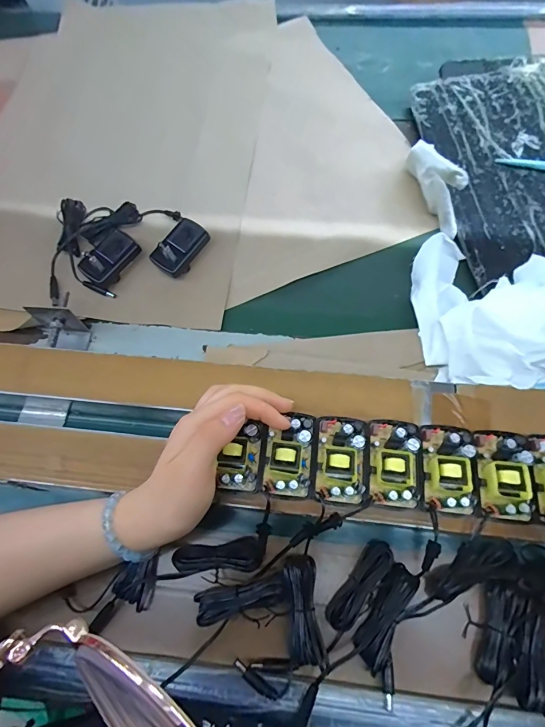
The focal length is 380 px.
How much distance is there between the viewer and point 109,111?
722mm

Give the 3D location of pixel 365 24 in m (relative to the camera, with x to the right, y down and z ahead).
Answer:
(0.159, -0.578, 0.653)

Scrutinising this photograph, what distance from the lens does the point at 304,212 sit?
50.3 centimetres

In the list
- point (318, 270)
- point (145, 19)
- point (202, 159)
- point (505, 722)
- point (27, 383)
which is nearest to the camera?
point (505, 722)

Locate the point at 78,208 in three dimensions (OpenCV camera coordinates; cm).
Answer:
(-24.3, -19.4, 47.8)

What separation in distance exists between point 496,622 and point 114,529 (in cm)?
30.4

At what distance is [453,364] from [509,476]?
11.6 centimetres

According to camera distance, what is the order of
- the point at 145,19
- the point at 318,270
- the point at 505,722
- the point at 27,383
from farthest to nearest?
the point at 145,19, the point at 318,270, the point at 27,383, the point at 505,722

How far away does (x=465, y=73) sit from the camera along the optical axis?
0.559 meters

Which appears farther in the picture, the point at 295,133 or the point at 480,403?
the point at 295,133

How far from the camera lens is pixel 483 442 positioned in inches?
12.37

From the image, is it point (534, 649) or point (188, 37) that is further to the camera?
point (188, 37)

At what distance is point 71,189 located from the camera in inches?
29.45

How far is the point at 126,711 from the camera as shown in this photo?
0.074 m

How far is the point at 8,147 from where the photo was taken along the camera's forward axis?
56.6 centimetres

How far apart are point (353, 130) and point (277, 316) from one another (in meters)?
0.323

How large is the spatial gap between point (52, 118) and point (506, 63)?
0.719m

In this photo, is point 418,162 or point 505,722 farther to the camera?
point 418,162

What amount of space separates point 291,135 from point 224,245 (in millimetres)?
207

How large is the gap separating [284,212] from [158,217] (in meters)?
0.161

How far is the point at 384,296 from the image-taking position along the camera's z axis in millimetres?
438

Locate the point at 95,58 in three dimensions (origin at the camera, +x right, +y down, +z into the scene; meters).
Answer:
(-0.301, -0.519, 0.652)

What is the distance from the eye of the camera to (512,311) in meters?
0.378
